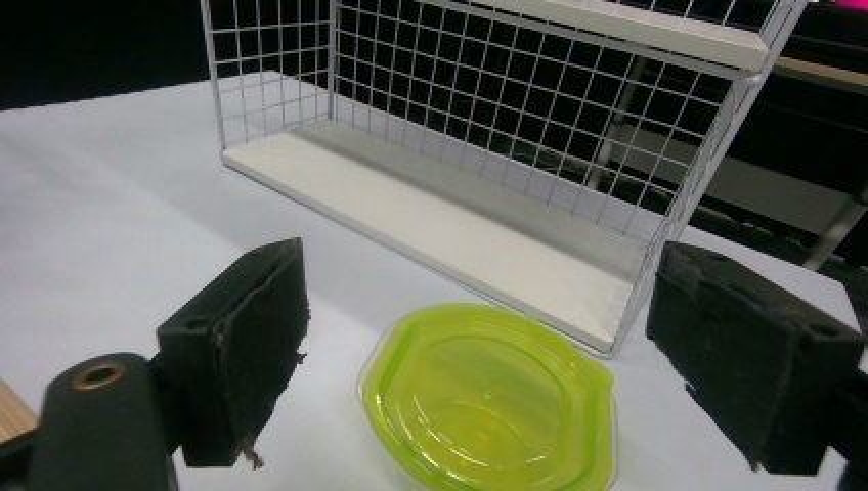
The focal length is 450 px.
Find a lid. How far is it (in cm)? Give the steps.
Position in the image: (486, 397)
Edge pixels: (363, 396), (609, 396)
Size in pixels = 609 - 363 = 246 px
Physical size ~ 10.8 cm
Depth = focal length * physical size / size in pixels = 450 * 10.8 / 246 = 19.8 cm
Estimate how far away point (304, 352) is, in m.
0.269
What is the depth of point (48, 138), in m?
0.430
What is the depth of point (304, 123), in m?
0.548
